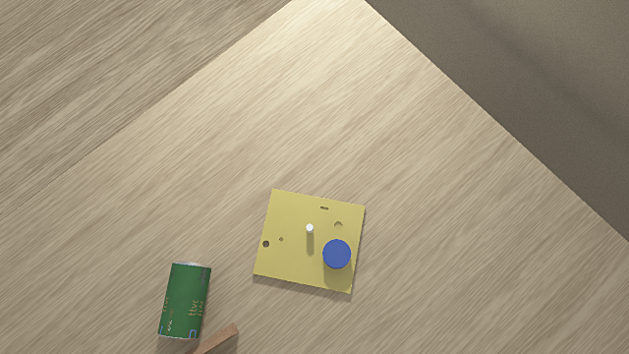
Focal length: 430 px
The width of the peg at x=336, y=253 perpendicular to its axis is 5 centimeters.
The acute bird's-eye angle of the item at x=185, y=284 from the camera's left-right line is 83°.
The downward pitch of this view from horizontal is 74°.
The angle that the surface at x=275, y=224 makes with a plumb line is 90°.
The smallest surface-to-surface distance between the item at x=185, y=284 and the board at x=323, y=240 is 7 centimeters.
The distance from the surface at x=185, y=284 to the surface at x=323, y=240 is 24 centimeters.
